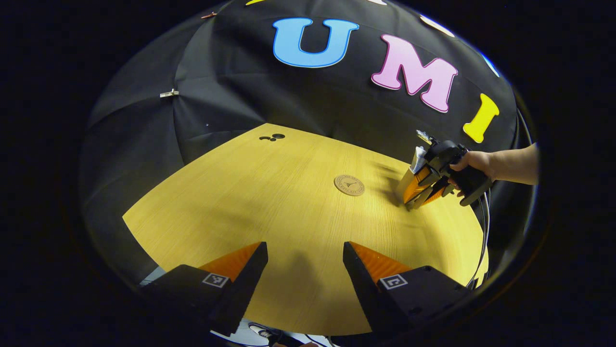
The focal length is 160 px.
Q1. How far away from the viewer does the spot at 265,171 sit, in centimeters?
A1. Roughly 39.5 centimeters from the viewpoint.

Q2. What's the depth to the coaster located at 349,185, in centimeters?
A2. Maybe 40.8 centimeters.

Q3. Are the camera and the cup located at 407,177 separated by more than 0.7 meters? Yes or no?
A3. No.

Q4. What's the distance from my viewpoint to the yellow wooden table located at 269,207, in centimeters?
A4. Looks like 29.6 centimeters.

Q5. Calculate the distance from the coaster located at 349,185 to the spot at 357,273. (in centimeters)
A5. The distance is about 32.9 centimeters.

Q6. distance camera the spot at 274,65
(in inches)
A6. 18.2 inches from the camera.

